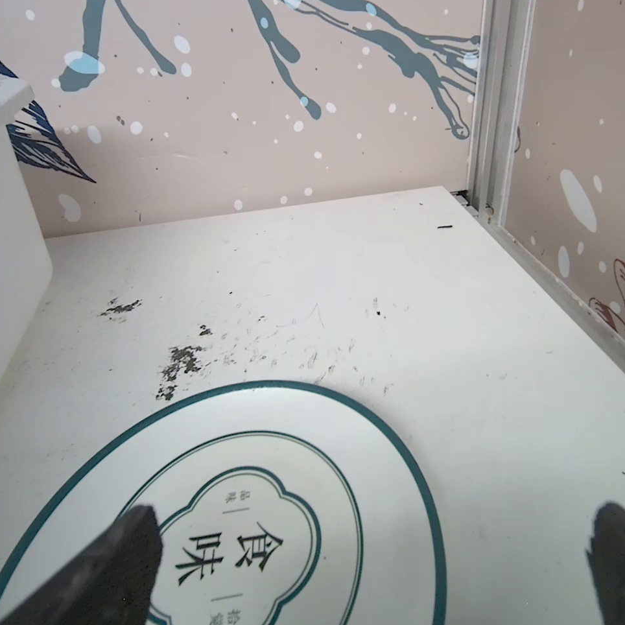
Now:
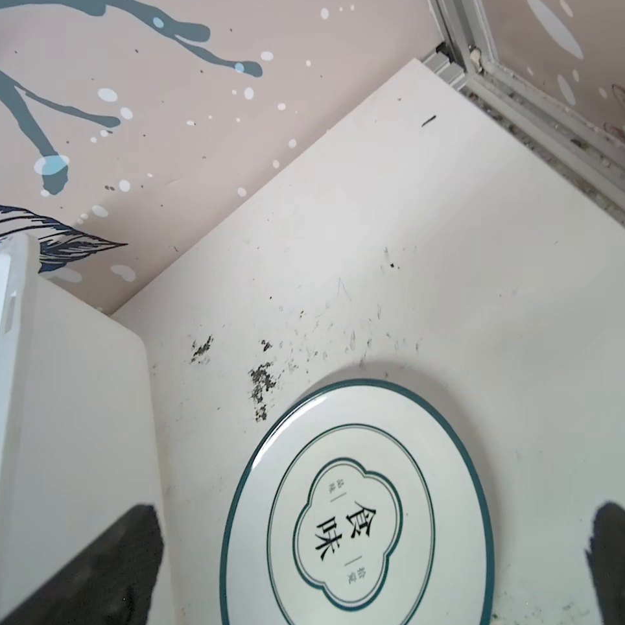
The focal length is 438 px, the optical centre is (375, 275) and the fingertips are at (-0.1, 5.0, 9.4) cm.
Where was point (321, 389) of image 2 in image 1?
[267, 383]
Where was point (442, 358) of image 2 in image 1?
[412, 410]
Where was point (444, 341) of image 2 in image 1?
[418, 397]
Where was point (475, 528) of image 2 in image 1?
[420, 598]
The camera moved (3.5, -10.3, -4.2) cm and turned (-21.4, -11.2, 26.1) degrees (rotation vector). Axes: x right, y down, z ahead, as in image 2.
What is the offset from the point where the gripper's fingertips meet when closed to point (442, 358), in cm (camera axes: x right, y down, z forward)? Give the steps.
Same point in image 1: (412, 410)
Lens distortion: small
Without the rotation = (412, 410) rotated by (21.4, 11.2, -26.1) degrees = (516, 200)
Parallax in y = 200 − 358 = -158 px
Pixels from centre = 200 − 275 = -75 px
Depth = (focal length × move down − pixels from centre × move ahead) ÷ parallax = (438 × (-10.3) − (-75) × (-4.2)) ÷ (-158) = (-4511.4 − 315) ÷ (-158) = -4826.4 ÷ (-158) = 30.5 cm
Right of the camera ≈ 4.7 cm
Down from the camera ≈ 5.4 cm
Offset = (right, down, depth) − fingertips = (4.7, 5.4, 30.5) − (-0.1, 5.0, 9.4) = (4.8, 0.4, 21.1) cm
If I closed now, would that point be between the fingertips? no
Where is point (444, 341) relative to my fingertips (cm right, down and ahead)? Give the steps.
Same point in image 1: (418, 397)
Lens distortion: small
Without the rotation = (418, 397) rotated by (21.4, 11.2, -26.1) degrees = (517, 185)
Parallax in y = 185 − 341 = -156 px
Pixels from centre = 185 − 275 = -90 px
Depth = (focal length × move down − pixels from centre × move ahead) ÷ parallax = (438 × (-10.3) − (-90) × (-4.2)) ÷ (-156) = (-4511.4 − 378) ÷ (-156) = -4889.4 ÷ (-156) = 31.3 cm
Right of the camera ≈ 5.0 cm
Down from the camera ≈ 4.4 cm
Offset = (right, down, depth) − fingertips = (5.0, 4.4, 31.3) − (-0.1, 5.0, 9.4) = (5.1, -0.6, 21.9) cm
If I closed now, would that point be between the fingertips? no
